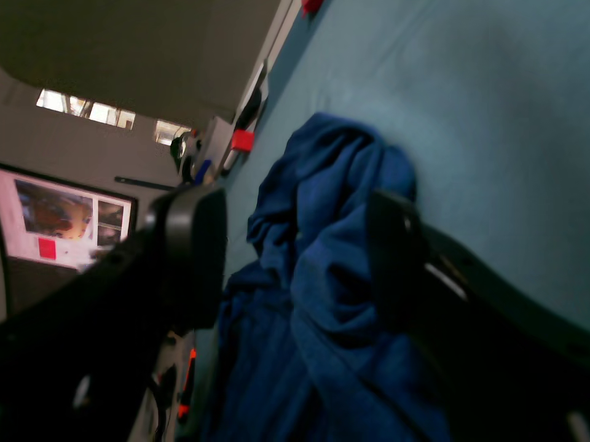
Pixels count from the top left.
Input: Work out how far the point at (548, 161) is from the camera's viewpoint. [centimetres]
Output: Roughly 13.0 cm.
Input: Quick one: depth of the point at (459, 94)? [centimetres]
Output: Looks like 17.9 cm.
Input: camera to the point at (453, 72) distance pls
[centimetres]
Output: It's about 18.7 cm away.
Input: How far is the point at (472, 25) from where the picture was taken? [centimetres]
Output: I'd say 18.1 cm.
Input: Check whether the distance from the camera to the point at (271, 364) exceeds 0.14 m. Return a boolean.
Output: True
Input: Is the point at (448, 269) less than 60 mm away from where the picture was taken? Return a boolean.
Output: False
